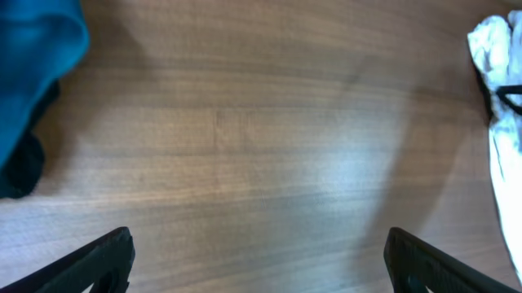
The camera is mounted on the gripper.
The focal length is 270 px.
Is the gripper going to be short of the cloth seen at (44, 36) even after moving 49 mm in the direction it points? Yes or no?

Yes

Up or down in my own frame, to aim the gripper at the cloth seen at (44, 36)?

Up

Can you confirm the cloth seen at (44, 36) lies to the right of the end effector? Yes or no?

No

